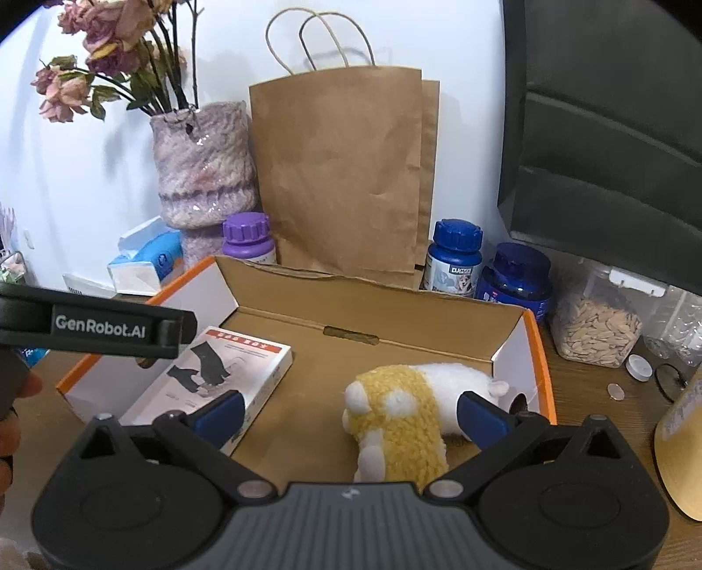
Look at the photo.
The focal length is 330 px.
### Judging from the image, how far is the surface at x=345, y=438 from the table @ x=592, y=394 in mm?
250 mm

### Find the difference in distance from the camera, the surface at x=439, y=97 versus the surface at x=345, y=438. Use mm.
41 mm

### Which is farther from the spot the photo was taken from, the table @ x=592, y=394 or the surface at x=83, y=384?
the table @ x=592, y=394

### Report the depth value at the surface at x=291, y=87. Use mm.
277 mm

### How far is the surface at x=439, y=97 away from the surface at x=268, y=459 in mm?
371 mm

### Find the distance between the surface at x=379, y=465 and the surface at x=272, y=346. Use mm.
156 mm

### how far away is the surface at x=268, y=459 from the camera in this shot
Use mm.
217 mm

